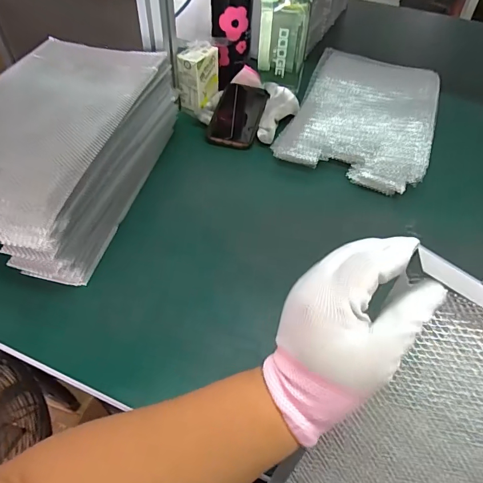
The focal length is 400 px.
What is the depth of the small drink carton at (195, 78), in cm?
69.8
